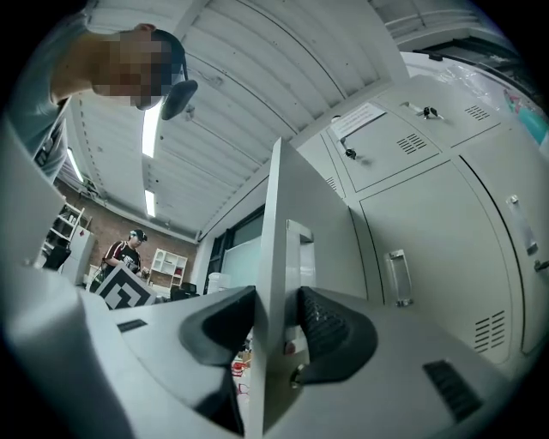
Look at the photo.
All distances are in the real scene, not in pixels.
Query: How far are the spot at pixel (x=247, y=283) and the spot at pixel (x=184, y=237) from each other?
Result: 3.368m
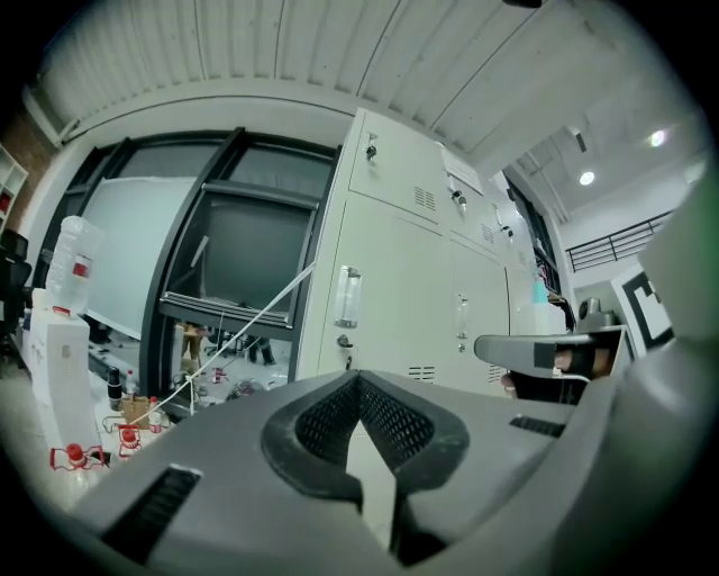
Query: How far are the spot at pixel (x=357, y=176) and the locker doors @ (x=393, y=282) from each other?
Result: 0.262m
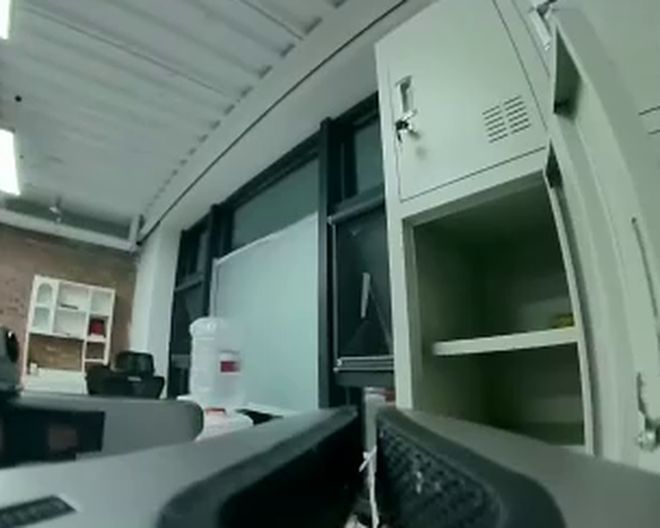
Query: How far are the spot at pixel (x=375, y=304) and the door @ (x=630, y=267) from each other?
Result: 1.600m
